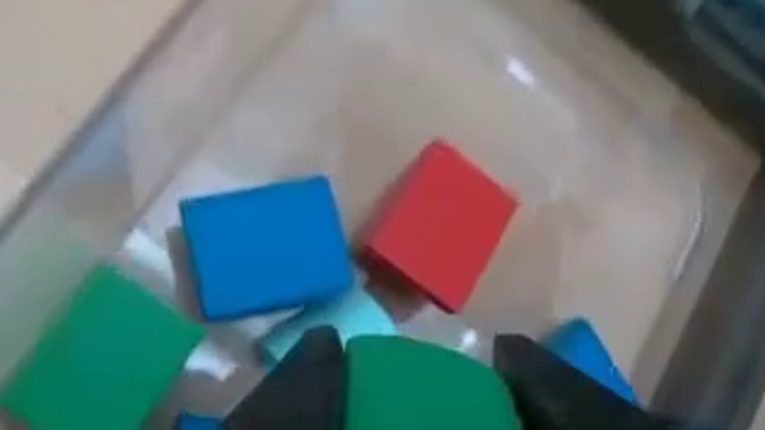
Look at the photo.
<question>In a horizontally flipped copy of this photo, which side would the green cube at (88, 387) be on compared with the blue cube at (271, 259), right or left?</question>
<answer>Right.</answer>
<question>Seen from behind a backlit sign showing this photo, does the blue cube at (271, 259) appear to the right or left of the red block at (442, 221)?</question>
<answer>Right.</answer>
<question>To make space for a caption beside the red block at (442, 221), away from the green cube at (88, 387), should the image be padded on the right or left edge?</question>
<answer>Right.</answer>
<question>If y increases upward from the bottom of the image, is the y of the red block at (442, 221) minus the y of the green cube at (88, 387) negative or positive?</question>
<answer>Positive.</answer>
